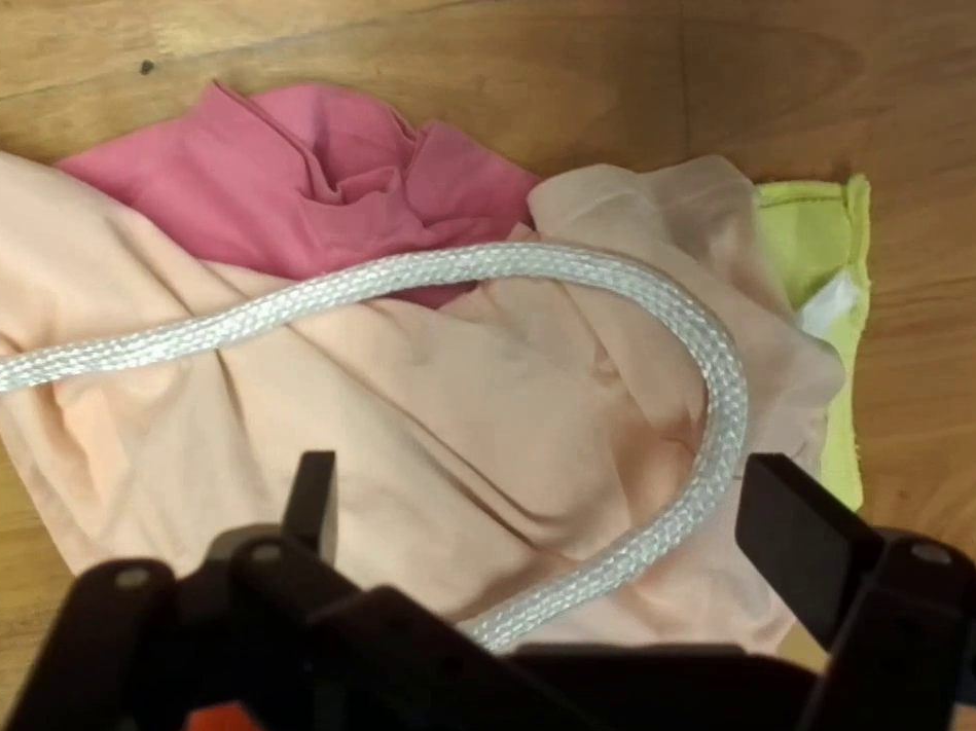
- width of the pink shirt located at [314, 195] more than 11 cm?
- no
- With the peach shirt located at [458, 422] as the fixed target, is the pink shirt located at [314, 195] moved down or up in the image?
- down
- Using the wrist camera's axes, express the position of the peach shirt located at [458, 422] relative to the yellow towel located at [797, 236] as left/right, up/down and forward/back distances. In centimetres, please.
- 14.5 cm left, 7.6 cm down and 3.3 cm back
